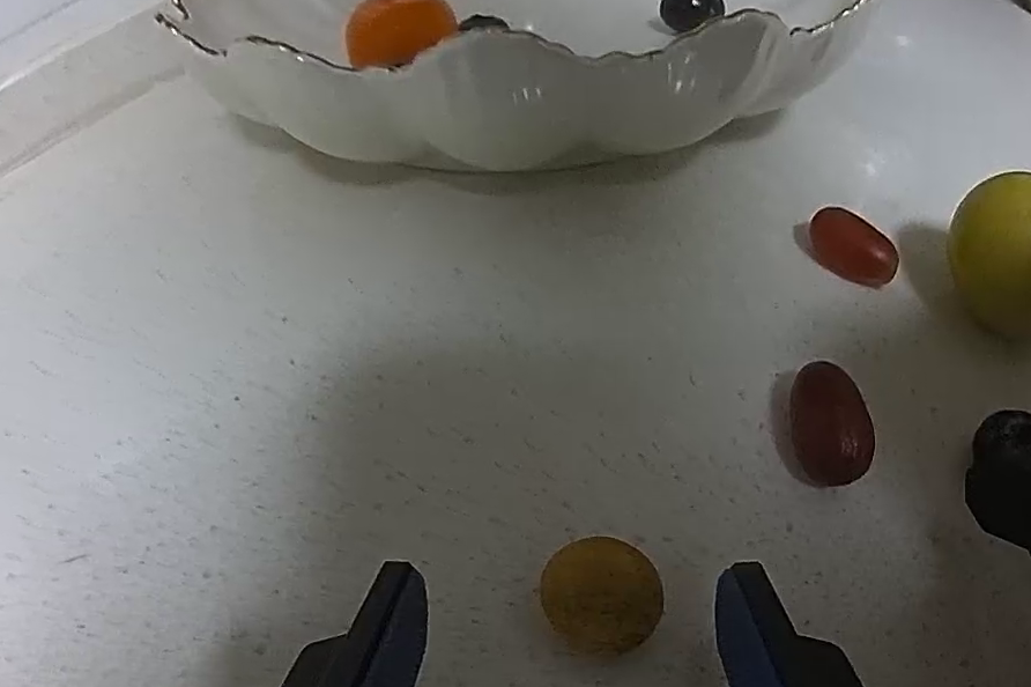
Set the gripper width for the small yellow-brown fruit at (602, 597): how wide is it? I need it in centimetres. 2.2 centimetres
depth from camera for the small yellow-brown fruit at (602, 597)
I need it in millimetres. 123 millimetres
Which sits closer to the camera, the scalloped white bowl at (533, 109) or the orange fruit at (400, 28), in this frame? the scalloped white bowl
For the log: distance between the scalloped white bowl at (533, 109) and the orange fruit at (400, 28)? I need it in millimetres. 107 millimetres
